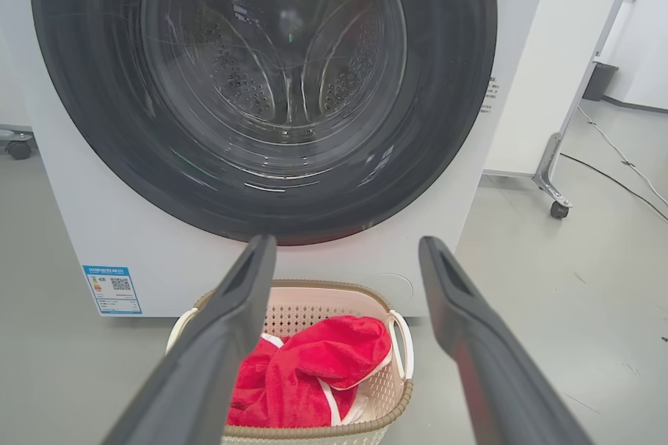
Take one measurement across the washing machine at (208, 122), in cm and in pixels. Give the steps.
Actual size ≈ 56.6 cm
Endpoints: (31, 122), (496, 122)
Size in the image = 496 − 31 = 465 px
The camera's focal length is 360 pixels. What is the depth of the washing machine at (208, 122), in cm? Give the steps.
Distance from the camera = focal length × actual size ÷ size in the image = 360 × 56.6 ÷ 465 = 43.8 cm
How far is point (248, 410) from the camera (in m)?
0.431
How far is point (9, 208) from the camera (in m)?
0.810
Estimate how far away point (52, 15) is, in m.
0.330
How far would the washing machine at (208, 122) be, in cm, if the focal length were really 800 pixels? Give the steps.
Distance from the camera = focal length × actual size ÷ size in the image = 800 × 56.6 ÷ 465 = 97.4 cm
